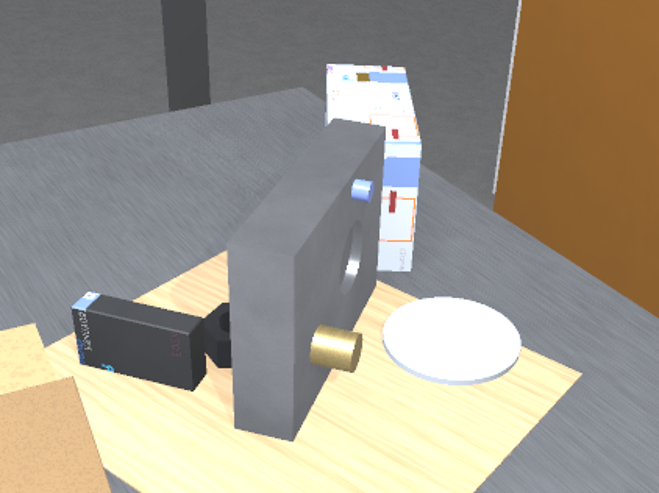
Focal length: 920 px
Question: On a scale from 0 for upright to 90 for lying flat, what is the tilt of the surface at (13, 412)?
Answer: Approximately 71°.

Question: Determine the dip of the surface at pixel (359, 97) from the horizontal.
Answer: Approximately 0°.

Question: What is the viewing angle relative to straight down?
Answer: Approximately 59°.

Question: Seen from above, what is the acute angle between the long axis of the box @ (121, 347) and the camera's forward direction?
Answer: Approximately 71°.

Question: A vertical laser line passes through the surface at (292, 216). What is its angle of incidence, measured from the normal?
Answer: Approximately 0°.

